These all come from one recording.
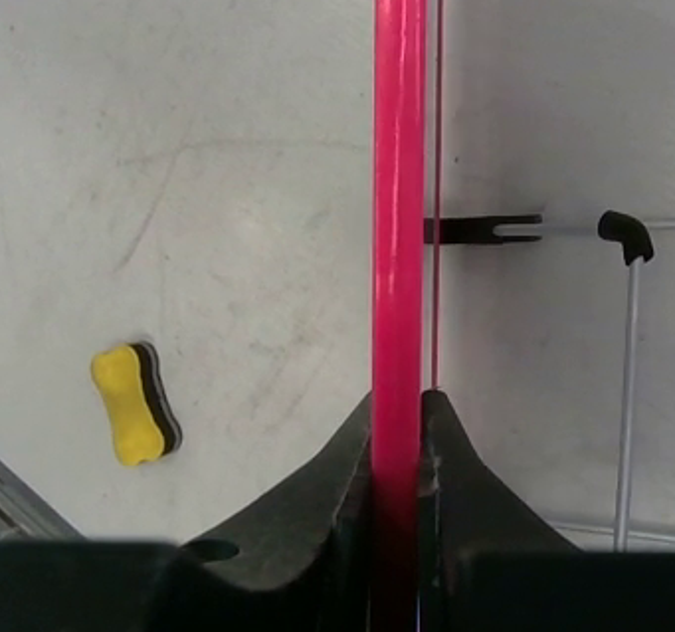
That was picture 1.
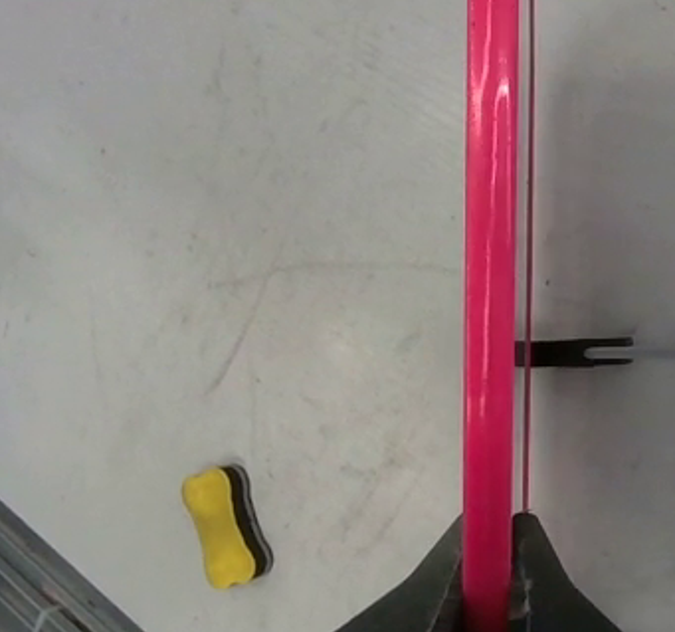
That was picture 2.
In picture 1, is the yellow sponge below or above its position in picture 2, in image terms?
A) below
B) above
B
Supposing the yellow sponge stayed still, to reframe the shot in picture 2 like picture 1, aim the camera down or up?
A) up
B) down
B
